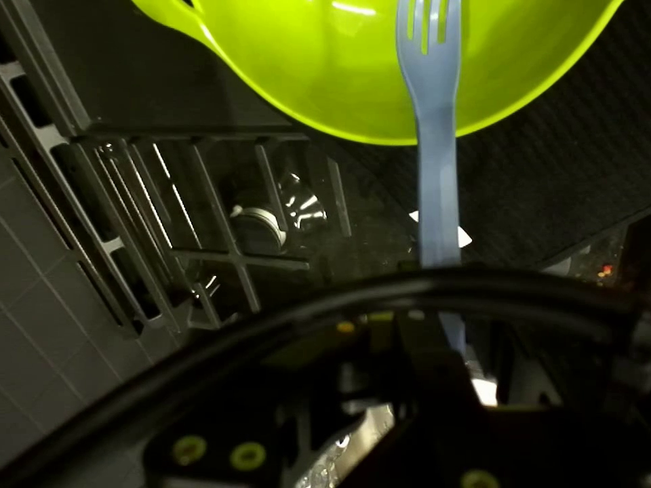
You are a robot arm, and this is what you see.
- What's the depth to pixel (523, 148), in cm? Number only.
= 29.4
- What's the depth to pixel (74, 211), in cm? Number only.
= 51.1
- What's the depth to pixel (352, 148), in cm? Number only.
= 34.0
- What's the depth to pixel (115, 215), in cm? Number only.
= 49.8
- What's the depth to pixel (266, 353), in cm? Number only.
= 10.9
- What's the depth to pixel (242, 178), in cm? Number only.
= 47.3
